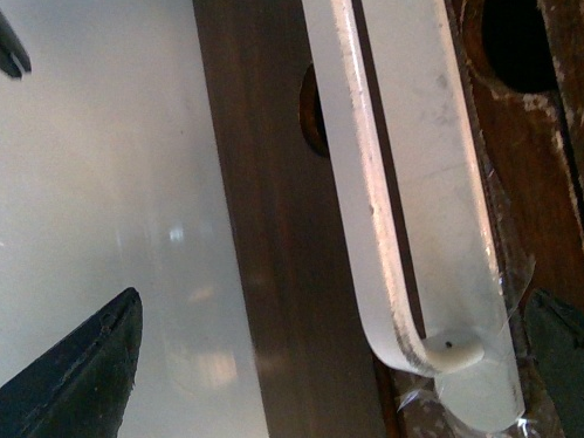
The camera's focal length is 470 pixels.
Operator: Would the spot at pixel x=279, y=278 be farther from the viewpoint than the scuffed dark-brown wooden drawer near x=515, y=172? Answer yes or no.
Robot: Yes
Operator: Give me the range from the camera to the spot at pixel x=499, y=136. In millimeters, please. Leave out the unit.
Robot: 121
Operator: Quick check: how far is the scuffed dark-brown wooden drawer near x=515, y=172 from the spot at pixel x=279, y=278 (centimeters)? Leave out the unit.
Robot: 13.4
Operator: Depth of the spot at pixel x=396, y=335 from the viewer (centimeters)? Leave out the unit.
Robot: 11.6
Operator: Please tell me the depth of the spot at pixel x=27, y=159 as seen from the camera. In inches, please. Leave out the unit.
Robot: 9.0
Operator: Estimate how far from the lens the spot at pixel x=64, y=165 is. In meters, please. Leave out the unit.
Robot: 0.238
